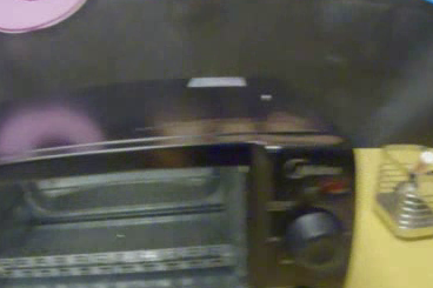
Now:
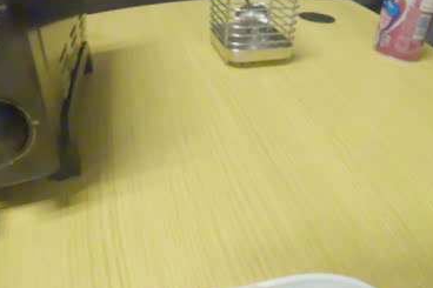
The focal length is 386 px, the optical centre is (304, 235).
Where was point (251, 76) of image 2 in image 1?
[416, 249]
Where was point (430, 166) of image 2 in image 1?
out of view
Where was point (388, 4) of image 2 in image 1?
out of view
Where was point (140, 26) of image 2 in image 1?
hidden
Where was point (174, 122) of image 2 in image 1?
out of view
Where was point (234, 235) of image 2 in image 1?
out of view
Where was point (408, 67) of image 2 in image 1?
out of view
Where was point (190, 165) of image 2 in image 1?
out of view
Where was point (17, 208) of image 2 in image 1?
out of view
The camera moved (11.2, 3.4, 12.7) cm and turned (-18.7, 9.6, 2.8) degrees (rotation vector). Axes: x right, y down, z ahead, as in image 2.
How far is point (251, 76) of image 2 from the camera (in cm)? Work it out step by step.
Same point in image 1: (416, 249)
Lens distortion: too large to triangulate
Depth ≈ 33.3 cm
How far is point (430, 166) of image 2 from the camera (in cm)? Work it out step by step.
Same point in image 1: out of view, so can't triangulate
Depth ≈ 29.2 cm
